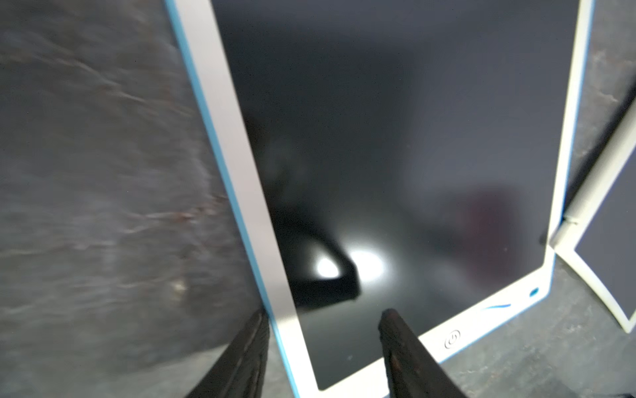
<question>Between the point at 524,159 and the point at 79,346, what's closest to the camera?</question>
<answer>the point at 79,346</answer>
<question>Between the point at 444,86 and the point at 201,51, what's closest to the camera?</question>
<answer>the point at 201,51</answer>
<question>Between the point at 414,112 and the point at 69,83, what's closest to the camera?</question>
<answer>the point at 69,83</answer>
<question>Camera-to-point at 357,268 range, in centimetres? Roughly is fine.</question>
<answer>around 10 cm</answer>
<question>How long would a straight line from the point at 524,159 to the point at 414,112 be, in centimetres? Roughly is fine.</question>
<answer>around 8 cm</answer>
